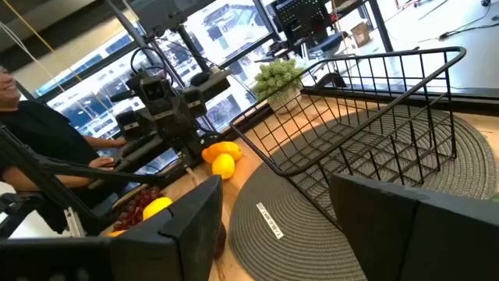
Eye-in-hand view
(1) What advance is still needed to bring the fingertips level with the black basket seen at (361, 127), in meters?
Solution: about 0.133 meters
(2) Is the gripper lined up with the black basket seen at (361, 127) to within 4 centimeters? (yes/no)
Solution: no
